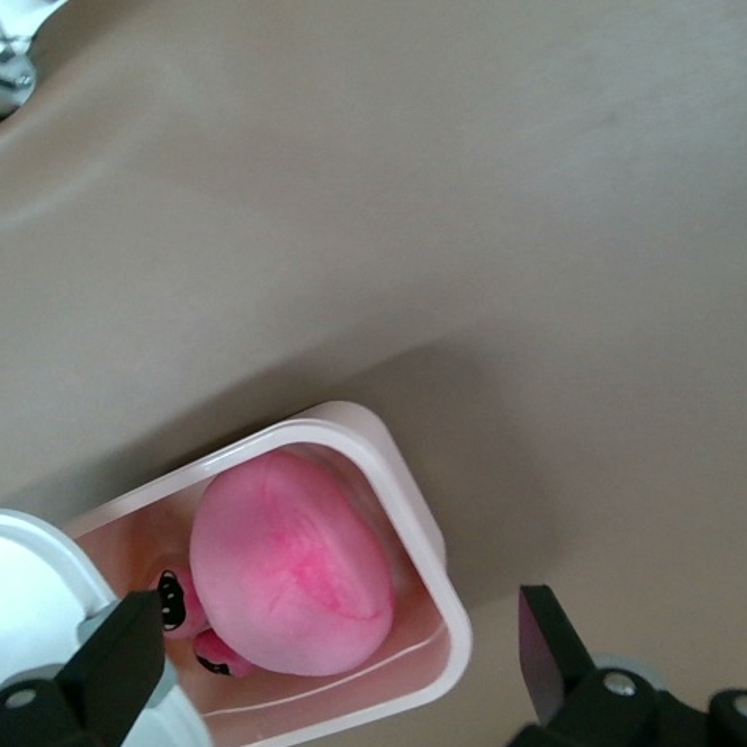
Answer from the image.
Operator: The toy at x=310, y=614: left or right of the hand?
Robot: Left
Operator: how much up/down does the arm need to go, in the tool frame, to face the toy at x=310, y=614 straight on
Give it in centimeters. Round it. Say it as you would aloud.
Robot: Fifteen centimetres down
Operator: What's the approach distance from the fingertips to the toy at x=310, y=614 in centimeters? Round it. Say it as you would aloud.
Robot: Twenty-eight centimetres
